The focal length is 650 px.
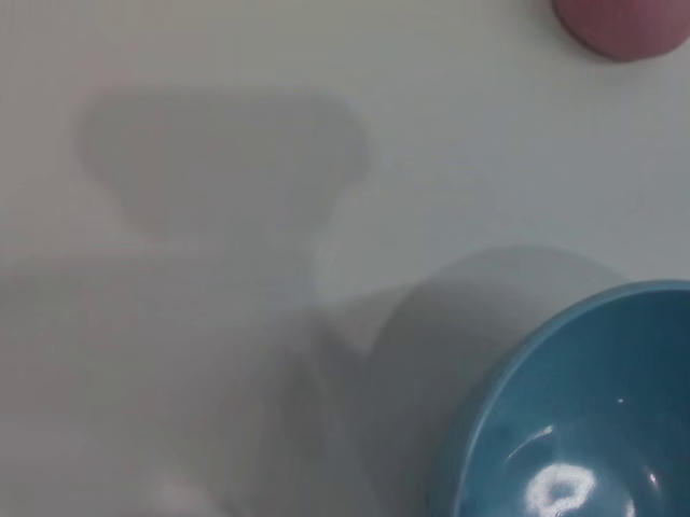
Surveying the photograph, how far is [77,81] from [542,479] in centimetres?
21.3

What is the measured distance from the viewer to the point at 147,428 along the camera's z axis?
21.3cm

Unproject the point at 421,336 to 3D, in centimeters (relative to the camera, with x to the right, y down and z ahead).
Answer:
(3.0, 2.8, 23.9)

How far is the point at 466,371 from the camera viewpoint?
24.0cm

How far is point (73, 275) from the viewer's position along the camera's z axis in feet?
0.72

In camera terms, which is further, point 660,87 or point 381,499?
point 660,87

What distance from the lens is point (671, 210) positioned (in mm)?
276

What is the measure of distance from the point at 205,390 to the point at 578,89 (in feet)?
0.64

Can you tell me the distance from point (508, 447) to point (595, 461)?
3.3cm

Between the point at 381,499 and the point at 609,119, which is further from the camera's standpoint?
the point at 609,119

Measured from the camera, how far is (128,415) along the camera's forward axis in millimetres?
213

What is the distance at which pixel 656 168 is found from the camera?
0.28 metres

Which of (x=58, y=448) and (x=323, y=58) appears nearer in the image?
(x=58, y=448)

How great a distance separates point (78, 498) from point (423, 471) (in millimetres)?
112

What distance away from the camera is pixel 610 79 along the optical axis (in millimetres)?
285

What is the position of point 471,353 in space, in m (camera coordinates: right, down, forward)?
(0.049, 0.034, 0.242)

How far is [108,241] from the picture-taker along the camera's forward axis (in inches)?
8.84

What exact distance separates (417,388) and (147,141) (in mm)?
131

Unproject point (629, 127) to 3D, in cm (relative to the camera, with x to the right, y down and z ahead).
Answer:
(12.3, -5.7, 28.1)

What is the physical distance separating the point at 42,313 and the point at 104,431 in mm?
43

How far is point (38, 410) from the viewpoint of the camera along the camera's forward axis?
20.8 centimetres
